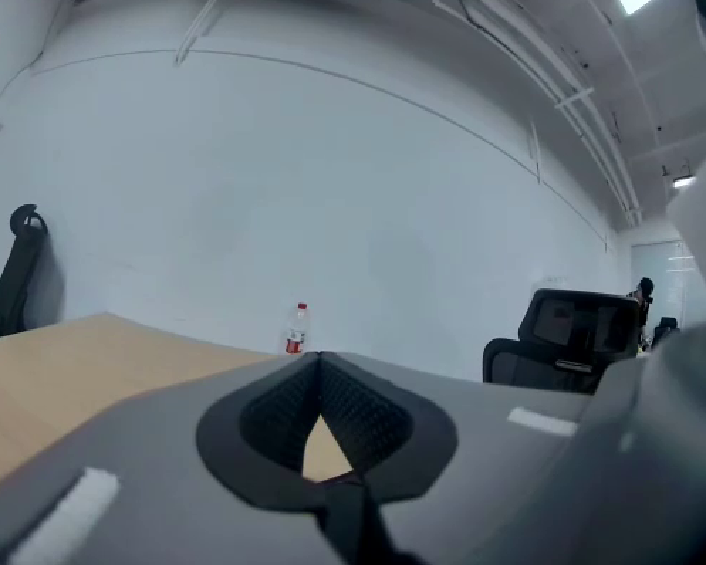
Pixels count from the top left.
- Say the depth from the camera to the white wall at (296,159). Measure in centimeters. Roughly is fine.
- The camera is 79 centimeters from the white wall at (296,159).
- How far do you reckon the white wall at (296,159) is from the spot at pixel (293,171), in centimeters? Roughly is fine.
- approx 6 centimeters
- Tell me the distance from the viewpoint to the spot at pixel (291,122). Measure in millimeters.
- It's 773 millimeters away.
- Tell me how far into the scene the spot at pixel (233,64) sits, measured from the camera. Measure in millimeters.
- Close to 636 millimeters.
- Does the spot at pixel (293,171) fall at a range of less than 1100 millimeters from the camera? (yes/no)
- Yes
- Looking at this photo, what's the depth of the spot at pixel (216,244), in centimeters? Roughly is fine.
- Maybe 71 centimeters.
